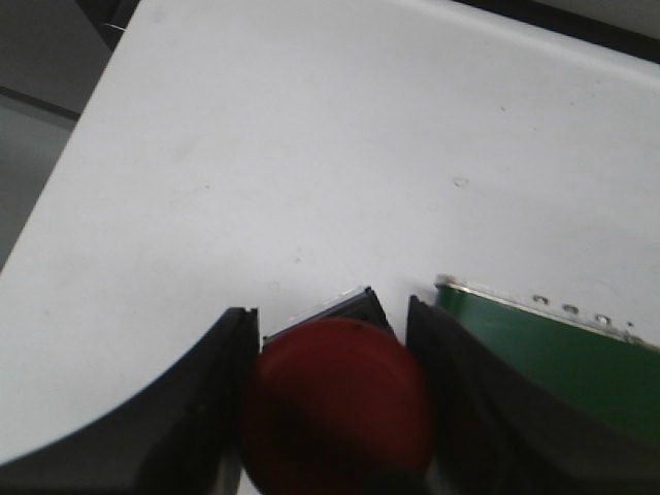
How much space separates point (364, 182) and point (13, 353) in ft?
0.716

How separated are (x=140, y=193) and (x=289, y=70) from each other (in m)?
0.119

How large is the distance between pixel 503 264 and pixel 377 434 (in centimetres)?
22.0

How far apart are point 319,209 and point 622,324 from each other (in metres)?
0.183

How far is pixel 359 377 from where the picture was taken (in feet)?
0.316

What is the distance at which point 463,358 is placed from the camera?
0.095 meters

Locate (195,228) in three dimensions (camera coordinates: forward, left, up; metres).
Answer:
(0.297, 0.080, -0.002)

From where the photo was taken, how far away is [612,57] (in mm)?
328

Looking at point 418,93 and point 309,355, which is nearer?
point 309,355

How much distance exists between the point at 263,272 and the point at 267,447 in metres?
0.200

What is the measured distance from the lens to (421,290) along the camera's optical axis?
290 millimetres

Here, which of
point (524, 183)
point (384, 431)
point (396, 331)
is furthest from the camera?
point (524, 183)

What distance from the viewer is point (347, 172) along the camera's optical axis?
30.7cm

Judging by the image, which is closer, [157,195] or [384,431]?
[384,431]

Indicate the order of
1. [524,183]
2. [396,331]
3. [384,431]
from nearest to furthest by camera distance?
[384,431], [396,331], [524,183]

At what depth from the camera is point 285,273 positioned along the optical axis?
0.292 meters

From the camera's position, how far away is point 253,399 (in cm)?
9.8

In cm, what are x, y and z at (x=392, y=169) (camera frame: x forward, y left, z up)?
(30.8, -3.7, 3.3)

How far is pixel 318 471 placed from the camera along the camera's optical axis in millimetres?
93

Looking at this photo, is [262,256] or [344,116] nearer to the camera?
[262,256]

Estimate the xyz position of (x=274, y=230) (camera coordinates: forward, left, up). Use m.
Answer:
(0.298, 0.033, -0.003)

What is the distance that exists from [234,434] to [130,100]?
0.266m

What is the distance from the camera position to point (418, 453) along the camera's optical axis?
0.309 ft
